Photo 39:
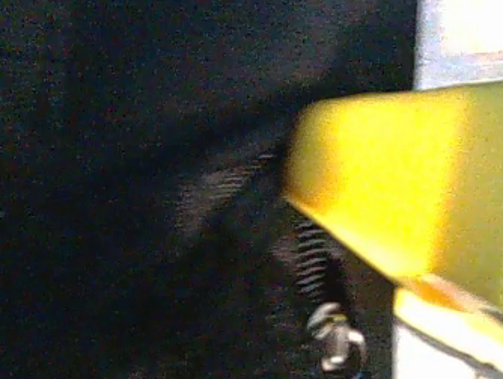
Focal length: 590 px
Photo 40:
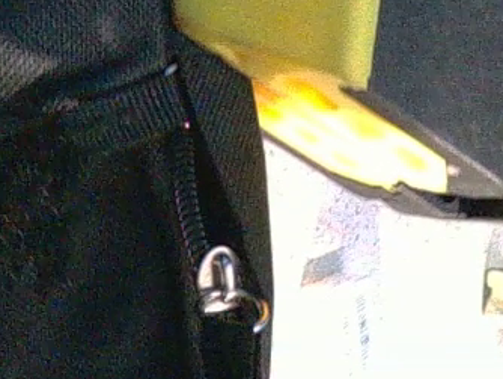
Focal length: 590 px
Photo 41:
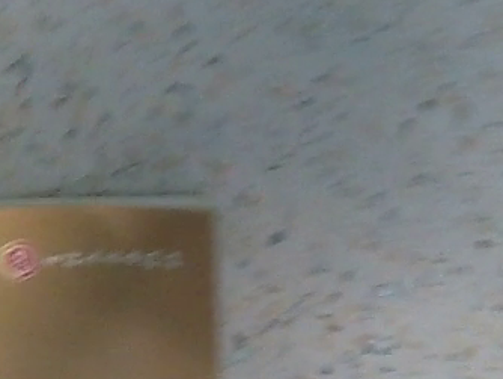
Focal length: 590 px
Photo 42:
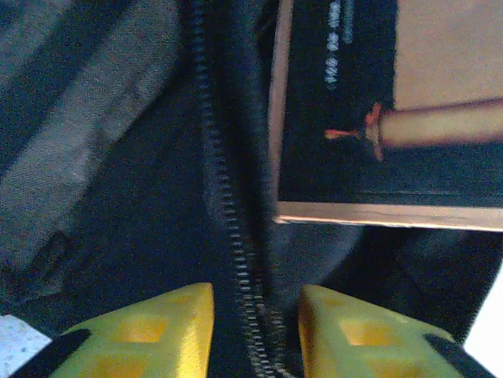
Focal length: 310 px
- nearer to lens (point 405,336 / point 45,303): Point 405,336.
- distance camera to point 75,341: 6.0 cm.
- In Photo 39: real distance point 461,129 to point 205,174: 3.8 cm.
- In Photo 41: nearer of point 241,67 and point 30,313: Point 30,313.
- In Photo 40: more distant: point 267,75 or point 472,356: Point 472,356.
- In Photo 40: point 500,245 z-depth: 51.8 cm.
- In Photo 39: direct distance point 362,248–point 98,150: 4.2 cm.
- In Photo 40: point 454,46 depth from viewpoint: 10.0 cm.
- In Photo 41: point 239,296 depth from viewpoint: 14.2 cm.
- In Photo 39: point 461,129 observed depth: 8.4 cm.
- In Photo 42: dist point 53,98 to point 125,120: 3.3 cm.
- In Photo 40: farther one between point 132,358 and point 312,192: Point 312,192.
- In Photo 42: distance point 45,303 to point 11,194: 6.4 cm.
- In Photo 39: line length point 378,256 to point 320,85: 3.3 cm.
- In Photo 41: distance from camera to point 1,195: 13.3 cm.
